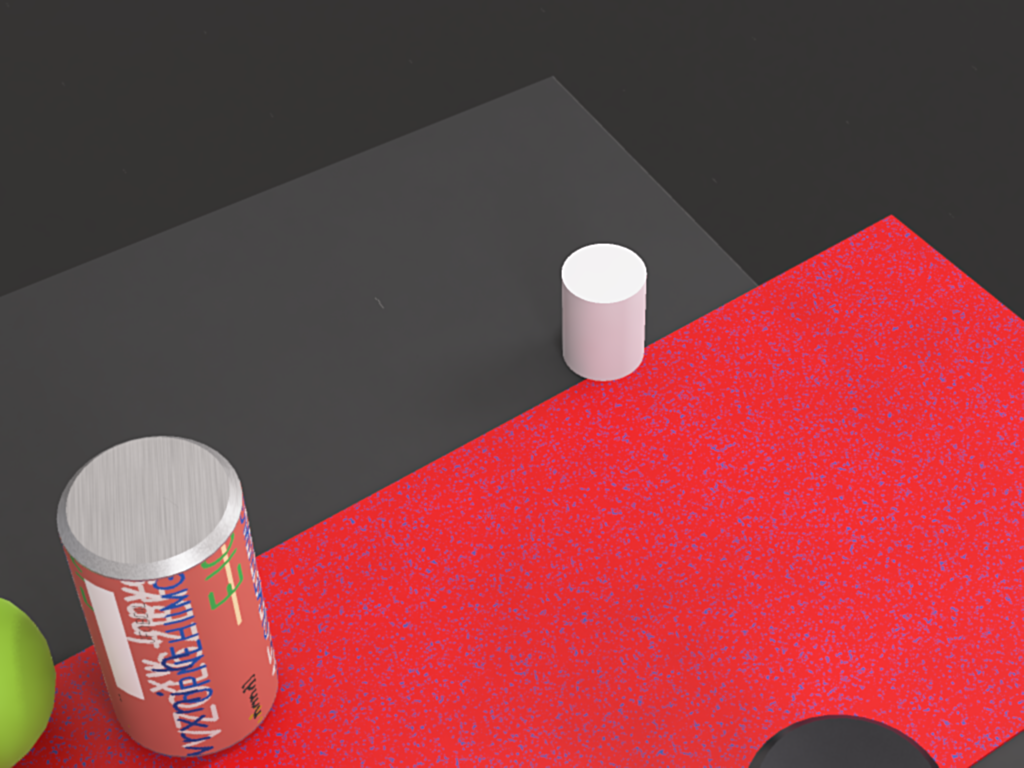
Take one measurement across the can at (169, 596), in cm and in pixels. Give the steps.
Real span ≈ 6.4 cm
Opposite edges: (84, 614), (259, 579)
Span in pixels = sqrt((259 - 84)^2 + (614 - 579)^2) = 178 px
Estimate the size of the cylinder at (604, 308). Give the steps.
Real span ≈ 6.2 cm
Opposite edges: (604, 244), (604, 380)
Span in pixels = 380 - 244 = 136 px
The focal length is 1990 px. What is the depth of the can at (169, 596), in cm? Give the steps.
Depth = focal length * real span / span in pixels = 1990 * 6.4 / 178 = 71.6 cm
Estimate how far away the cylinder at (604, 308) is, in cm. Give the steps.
Depth = focal length * real span / span in pixels = 1990 * 6.2 / 136 = 90.7 cm
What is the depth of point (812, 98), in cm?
250.3
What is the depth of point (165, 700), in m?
0.743
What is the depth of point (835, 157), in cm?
242.6
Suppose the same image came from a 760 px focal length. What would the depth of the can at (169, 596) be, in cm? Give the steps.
Depth = focal length * real span / span in pixels = 760 * 6.4 / 178 = 27.3 cm
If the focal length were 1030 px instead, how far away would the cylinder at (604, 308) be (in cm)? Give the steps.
Depth = focal length * real span / span in pixels = 1030 * 6.2 / 136 = 47.0 cm
